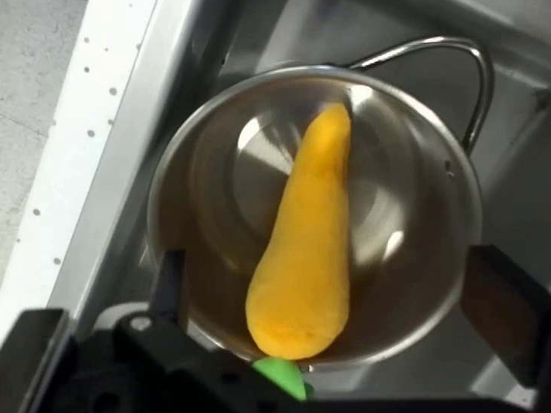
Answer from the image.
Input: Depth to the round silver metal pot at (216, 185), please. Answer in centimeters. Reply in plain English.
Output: From the lens, the round silver metal pot at (216, 185) is about 23.4 centimetres away.
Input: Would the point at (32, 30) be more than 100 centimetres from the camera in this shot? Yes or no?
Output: no
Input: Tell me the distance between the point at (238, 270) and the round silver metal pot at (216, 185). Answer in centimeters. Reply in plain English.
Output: The estimated distance from the round silver metal pot at (216, 185) to the point at (238, 270) is 4.1 centimetres.
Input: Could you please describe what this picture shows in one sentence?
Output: A yellow-orange toy vegetable with a green end lies in a round silver metal pot inside a metal sink, with dark gripper parts visible at the edges of the view.
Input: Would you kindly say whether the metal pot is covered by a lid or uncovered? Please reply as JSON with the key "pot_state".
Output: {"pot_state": "uncovered"}
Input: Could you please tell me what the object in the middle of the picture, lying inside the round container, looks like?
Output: A yellow-orange plush carrot
